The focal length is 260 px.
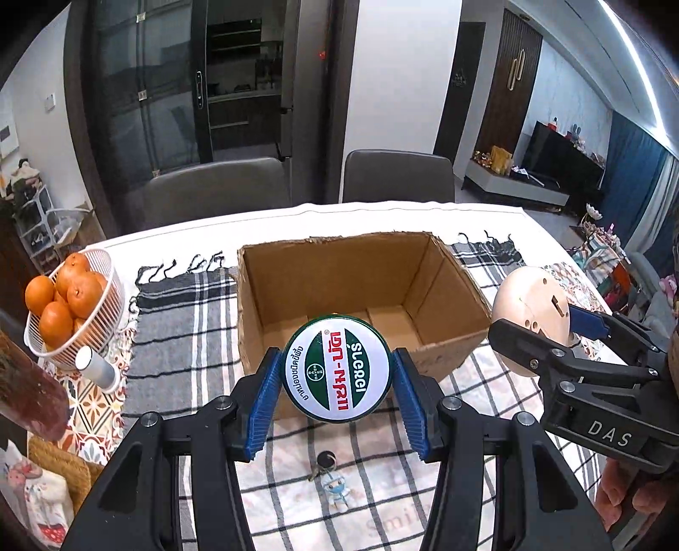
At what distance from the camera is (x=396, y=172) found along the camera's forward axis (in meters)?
0.666

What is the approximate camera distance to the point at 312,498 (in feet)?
0.722

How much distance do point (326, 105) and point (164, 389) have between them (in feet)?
4.839

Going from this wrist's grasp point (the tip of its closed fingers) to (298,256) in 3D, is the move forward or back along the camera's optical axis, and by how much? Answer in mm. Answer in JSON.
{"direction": "forward", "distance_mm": 151}

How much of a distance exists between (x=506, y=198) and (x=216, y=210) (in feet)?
9.397

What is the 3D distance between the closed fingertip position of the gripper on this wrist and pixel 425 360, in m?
0.118

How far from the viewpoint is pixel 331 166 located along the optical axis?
1355 millimetres

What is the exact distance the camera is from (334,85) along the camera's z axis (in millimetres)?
1025

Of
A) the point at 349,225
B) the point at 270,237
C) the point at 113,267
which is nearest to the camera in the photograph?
the point at 113,267

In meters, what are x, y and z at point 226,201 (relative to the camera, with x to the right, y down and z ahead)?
(-0.261, -0.205, 0.557)

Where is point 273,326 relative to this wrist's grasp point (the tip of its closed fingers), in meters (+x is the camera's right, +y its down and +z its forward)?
(-0.089, 0.019, 0.228)

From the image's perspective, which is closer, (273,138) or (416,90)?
(416,90)

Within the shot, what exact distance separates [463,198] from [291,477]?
2.751m

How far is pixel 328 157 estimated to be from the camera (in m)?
1.353

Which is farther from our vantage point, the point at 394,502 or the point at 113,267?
the point at 113,267

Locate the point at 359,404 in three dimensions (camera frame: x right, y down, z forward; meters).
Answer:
(0.009, 0.048, 0.099)

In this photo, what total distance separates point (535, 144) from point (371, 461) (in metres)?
3.531

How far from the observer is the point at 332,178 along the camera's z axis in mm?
1415

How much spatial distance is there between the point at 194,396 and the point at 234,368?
0.069 metres

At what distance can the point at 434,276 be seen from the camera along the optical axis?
314mm

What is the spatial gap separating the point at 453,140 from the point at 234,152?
2595 mm

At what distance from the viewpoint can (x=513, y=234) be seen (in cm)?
63.2

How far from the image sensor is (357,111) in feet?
3.706

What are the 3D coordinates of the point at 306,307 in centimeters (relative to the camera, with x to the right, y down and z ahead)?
(-4.1, 2.7, 35.4)

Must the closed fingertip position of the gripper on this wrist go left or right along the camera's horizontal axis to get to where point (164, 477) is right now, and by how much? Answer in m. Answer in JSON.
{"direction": "left", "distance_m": 0.047}

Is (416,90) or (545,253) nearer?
(545,253)

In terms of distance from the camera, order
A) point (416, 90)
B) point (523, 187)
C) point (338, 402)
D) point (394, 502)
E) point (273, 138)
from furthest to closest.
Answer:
point (273, 138) > point (523, 187) > point (416, 90) > point (394, 502) > point (338, 402)
